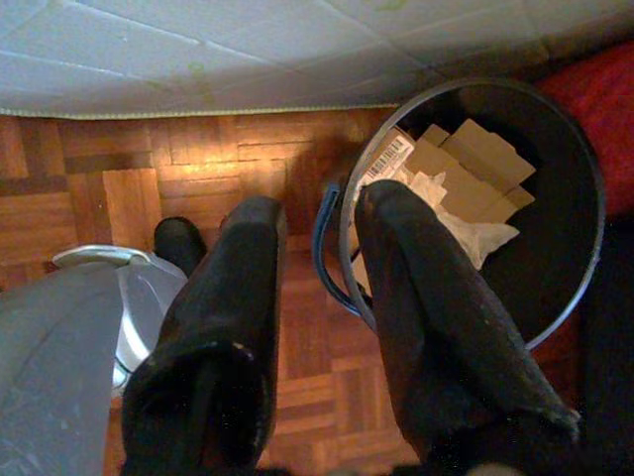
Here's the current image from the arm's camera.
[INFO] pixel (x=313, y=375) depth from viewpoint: 70 cm
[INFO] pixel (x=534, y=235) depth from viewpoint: 48 cm
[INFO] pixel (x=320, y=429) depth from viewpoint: 72 cm
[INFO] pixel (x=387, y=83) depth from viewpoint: 49 cm
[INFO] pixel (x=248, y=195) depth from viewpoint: 64 cm
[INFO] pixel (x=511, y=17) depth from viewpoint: 33 cm
